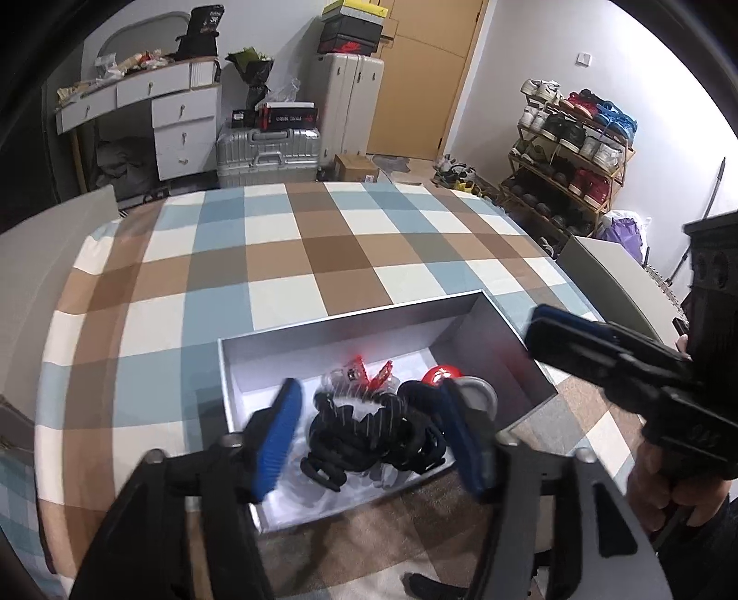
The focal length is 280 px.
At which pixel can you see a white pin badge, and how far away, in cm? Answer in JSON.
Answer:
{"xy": [478, 397], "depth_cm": 18.5}

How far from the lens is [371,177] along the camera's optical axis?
1.278 m

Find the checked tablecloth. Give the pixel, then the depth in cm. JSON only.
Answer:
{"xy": [276, 259], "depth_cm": 27.8}

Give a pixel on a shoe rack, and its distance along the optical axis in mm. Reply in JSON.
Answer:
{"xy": [568, 157], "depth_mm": 1092}

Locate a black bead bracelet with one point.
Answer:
[369, 434]

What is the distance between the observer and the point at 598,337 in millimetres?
88

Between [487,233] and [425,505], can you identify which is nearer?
[425,505]

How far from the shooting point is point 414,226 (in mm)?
378

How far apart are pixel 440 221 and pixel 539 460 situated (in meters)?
0.392

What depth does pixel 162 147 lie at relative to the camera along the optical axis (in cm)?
94.1

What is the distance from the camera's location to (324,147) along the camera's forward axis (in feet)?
4.260

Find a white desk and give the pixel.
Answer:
(157,110)

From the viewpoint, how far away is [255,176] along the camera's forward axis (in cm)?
108.5

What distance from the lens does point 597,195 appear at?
3.093 ft

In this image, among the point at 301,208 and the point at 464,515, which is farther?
the point at 301,208

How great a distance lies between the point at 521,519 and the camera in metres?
0.043

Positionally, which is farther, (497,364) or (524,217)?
(524,217)

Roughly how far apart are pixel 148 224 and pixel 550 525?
1.780 feet

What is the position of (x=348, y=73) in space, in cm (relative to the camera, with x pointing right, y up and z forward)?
(-10.5, 118.6, 101.4)

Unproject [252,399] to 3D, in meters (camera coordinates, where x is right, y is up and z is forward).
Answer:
(-0.079, -0.057, 0.175)

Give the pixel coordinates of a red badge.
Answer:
[441,374]

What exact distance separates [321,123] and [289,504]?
1.561 m

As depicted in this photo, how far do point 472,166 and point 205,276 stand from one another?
229.2 centimetres
